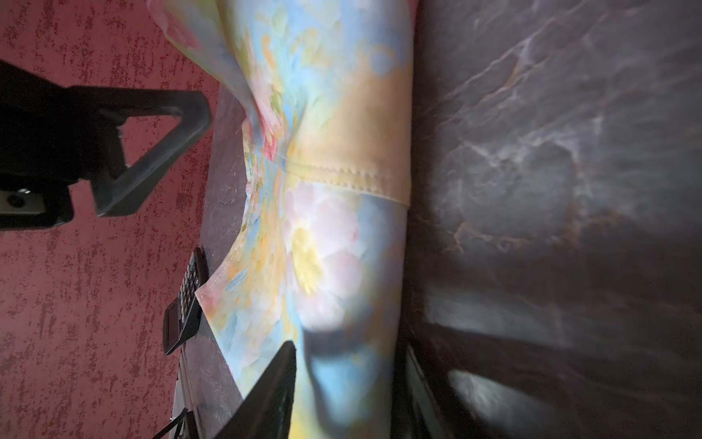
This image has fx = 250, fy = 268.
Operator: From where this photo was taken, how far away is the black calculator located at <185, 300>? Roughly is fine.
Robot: 44 cm
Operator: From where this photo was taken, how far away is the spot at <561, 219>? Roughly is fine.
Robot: 7 cm
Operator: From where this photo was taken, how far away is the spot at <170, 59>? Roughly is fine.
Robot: 55 cm
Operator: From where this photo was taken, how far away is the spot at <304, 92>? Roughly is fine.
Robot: 9 cm
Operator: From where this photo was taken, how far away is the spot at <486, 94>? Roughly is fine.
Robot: 8 cm
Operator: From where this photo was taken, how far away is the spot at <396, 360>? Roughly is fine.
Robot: 10 cm
